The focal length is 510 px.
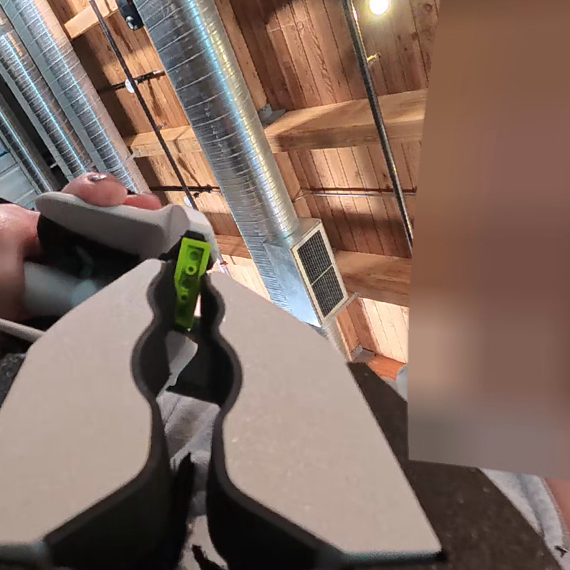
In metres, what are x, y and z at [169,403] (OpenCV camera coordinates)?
(-0.090, 0.091, 0.370)

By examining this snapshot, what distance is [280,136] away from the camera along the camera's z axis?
11.693 feet

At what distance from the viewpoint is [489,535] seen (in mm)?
70

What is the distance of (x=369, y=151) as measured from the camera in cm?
371.0

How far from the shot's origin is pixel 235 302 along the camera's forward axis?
0.364 feet

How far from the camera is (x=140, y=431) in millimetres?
75

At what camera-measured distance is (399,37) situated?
308.7cm

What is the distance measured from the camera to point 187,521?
0.269m

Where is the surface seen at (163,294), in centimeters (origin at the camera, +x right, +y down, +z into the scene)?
(-2.9, 0.3, 11.2)

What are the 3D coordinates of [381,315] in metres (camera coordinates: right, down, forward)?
(0.780, 0.289, 4.702)

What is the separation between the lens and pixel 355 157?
3824 millimetres

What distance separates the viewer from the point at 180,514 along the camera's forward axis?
0.739ft
